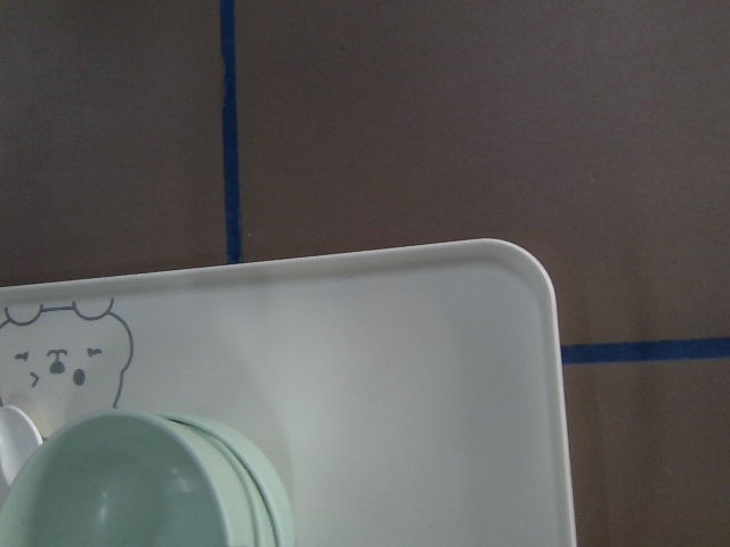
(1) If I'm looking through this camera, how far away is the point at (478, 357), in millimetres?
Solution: 278 mm
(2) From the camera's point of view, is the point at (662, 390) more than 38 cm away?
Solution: No
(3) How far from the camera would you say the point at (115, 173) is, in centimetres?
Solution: 34.6 cm
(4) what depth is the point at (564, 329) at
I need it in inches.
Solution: 10.7 in
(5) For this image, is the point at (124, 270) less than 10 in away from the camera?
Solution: No
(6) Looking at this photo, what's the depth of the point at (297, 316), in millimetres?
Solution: 303 mm
